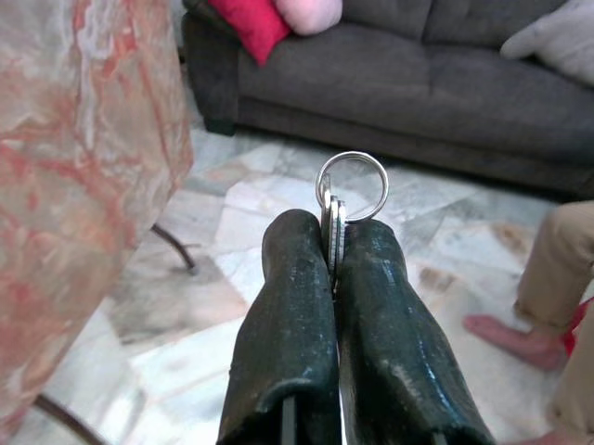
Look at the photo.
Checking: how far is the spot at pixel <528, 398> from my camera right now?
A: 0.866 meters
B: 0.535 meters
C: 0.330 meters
A
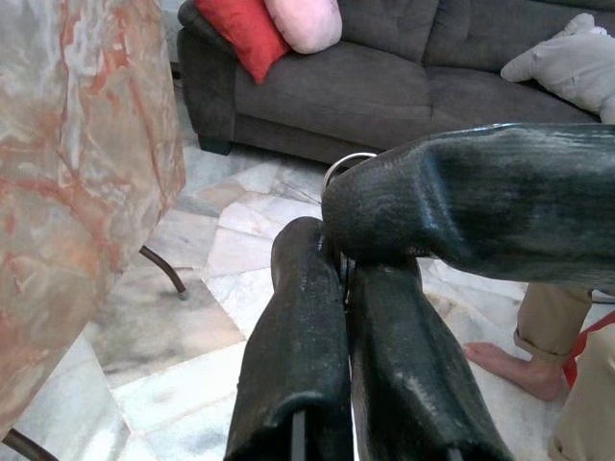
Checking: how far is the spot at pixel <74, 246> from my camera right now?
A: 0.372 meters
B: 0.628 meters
B
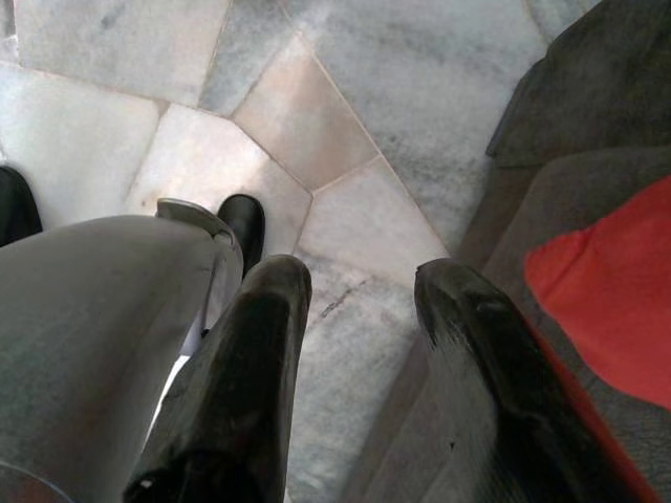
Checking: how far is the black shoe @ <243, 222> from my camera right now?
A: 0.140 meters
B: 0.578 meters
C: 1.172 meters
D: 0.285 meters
B
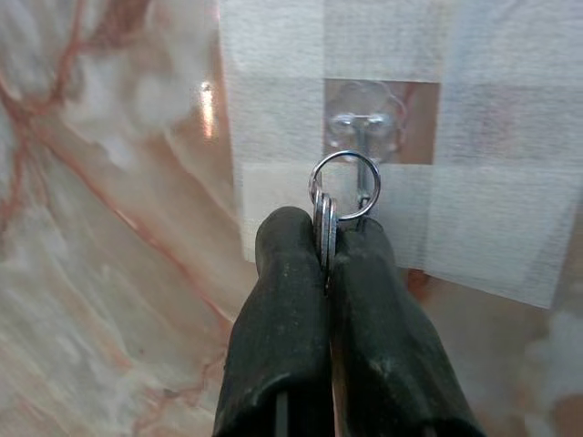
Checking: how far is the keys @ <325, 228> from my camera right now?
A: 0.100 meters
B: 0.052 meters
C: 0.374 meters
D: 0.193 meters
A
